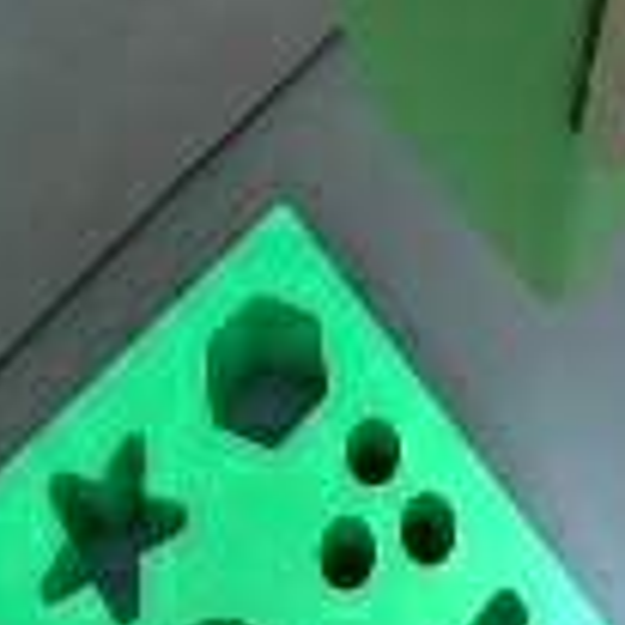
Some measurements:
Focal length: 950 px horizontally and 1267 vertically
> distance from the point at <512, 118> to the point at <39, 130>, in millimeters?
Just about 348 millimeters.
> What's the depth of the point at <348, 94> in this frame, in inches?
I'd say 20.3 inches.
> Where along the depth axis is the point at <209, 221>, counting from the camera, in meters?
The depth is 0.488 meters.
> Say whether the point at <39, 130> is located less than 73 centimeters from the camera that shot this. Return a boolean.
true
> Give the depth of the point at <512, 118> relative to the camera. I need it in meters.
The depth is 0.149 meters.
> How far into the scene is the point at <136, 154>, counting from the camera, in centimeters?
48.0 centimeters.
